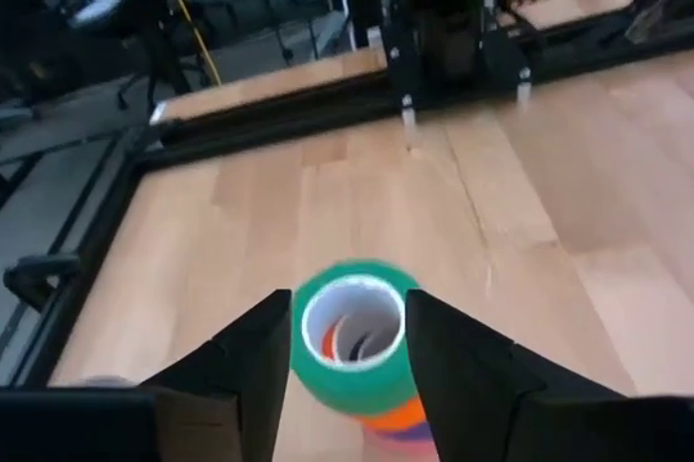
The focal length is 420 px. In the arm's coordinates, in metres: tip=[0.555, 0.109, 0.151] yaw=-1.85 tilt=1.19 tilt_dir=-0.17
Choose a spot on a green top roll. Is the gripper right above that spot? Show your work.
Green top roll: at (357, 336)
Going straight down, the gripper lands at: (380, 398)
Gap right in the picture ~ -0.007 m
Gap up in the picture ~ 0.033 m
Picture right, in the arm's axes = (cos(yaw), sin(yaw)) = (cos(-1.85), sin(-1.85)) = (-0.276, -0.961)
Picture up, in the arm's axes = (-sin(yaw), cos(yaw)) = (0.961, -0.276)
Move = gap right * picture right + gap up * picture up = -0.007 * (-0.276, -0.961) + 0.033 * (0.961, -0.276) = (0.034, -0.002) m
Goal = tip + move = (0.555, 0.109) + (0.034, -0.002) = (0.589, 0.107) m
Length of the move = sqrt(0.034**2 + (-0.002)**2) = 0.034 m
Lined up (within 0.02 m)? 0.034 >= 0.02, so no
